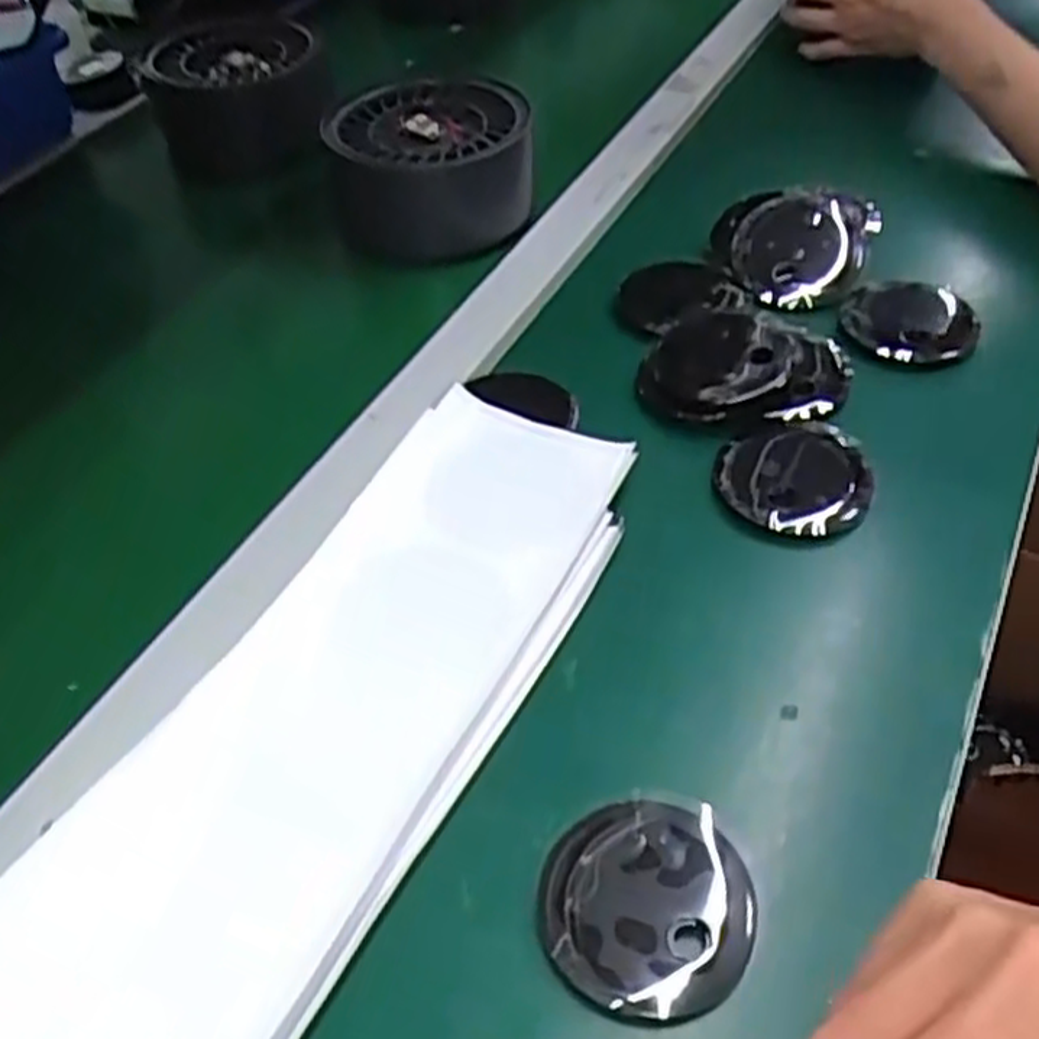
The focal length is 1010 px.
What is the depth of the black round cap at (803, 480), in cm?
51.8
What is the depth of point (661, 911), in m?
0.36
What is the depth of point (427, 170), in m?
0.65
